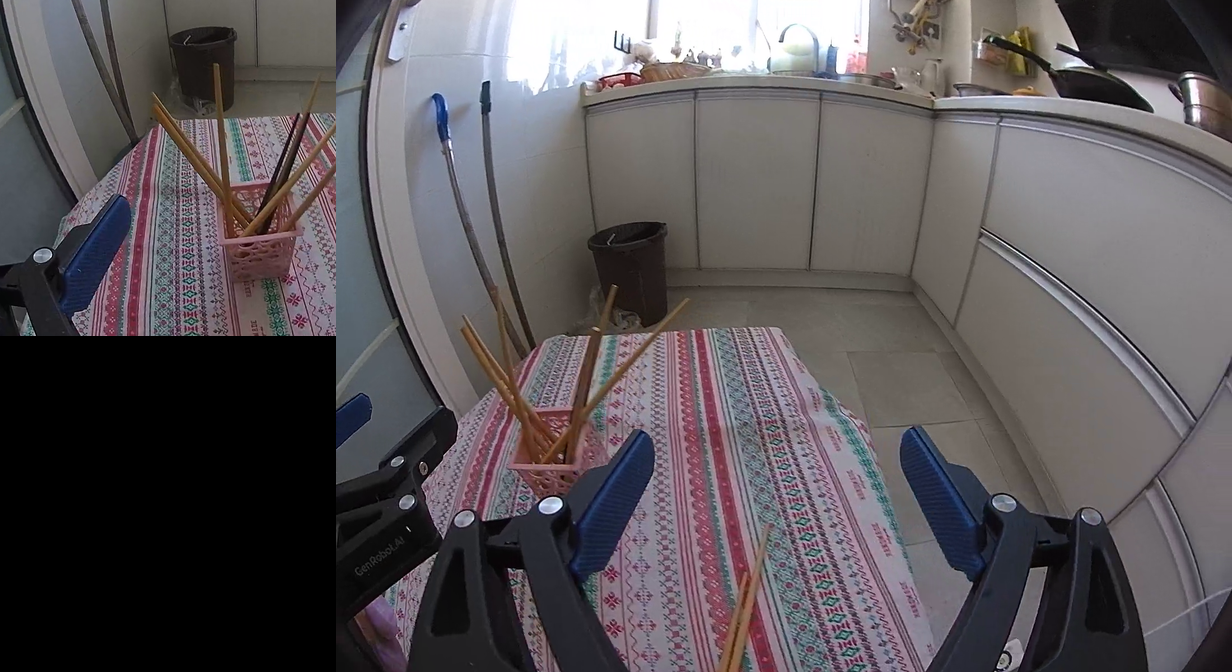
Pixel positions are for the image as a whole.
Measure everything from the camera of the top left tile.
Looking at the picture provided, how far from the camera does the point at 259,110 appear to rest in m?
1.005

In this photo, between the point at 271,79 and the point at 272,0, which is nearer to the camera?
the point at 272,0

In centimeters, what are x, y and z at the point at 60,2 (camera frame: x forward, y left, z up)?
(50.7, 26.1, 33.6)

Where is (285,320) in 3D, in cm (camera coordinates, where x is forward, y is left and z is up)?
(25.2, -11.1, -17.0)

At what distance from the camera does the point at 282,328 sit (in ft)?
0.805

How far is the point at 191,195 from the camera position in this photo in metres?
0.420

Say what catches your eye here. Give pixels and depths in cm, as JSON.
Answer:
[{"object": "patterned tablecloth", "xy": [176, 300], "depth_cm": 30.2}, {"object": "dark bin", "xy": [205, 64], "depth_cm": 89.7}, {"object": "pink lattice basket", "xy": [262, 253], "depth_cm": 25.6}]

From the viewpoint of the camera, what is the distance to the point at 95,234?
93 mm

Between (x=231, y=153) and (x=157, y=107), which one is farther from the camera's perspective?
(x=231, y=153)

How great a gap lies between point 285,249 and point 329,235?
11.0 cm

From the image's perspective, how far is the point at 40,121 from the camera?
1.300ft

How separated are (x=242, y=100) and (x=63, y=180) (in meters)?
0.835

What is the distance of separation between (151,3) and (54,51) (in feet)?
1.952

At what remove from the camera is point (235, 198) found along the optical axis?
0.929 feet

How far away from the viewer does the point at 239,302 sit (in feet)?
0.928

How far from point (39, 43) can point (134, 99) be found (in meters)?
0.565

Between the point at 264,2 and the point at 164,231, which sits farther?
the point at 264,2

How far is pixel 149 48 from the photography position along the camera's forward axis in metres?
0.993
